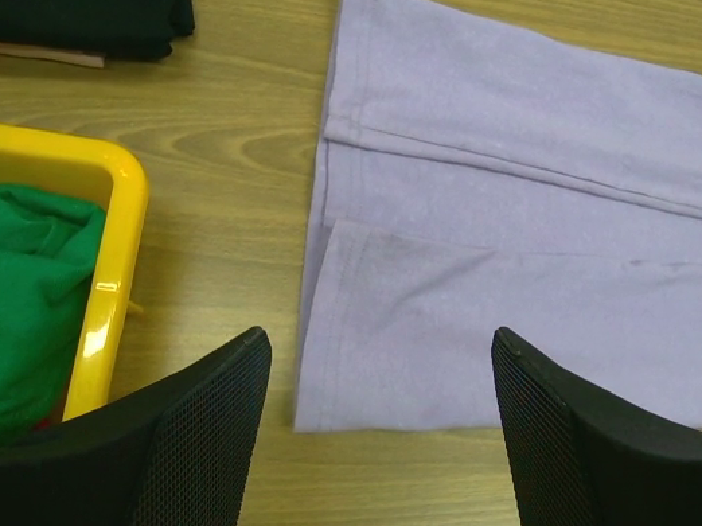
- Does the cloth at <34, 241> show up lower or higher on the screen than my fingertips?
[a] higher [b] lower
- [a] higher
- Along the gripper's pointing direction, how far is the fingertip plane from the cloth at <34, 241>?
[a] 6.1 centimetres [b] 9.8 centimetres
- [a] 6.1 centimetres
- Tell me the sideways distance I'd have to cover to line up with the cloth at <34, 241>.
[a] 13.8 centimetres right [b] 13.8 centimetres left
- [b] 13.8 centimetres left
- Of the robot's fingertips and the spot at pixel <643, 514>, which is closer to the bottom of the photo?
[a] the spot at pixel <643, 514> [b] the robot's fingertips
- [a] the spot at pixel <643, 514>
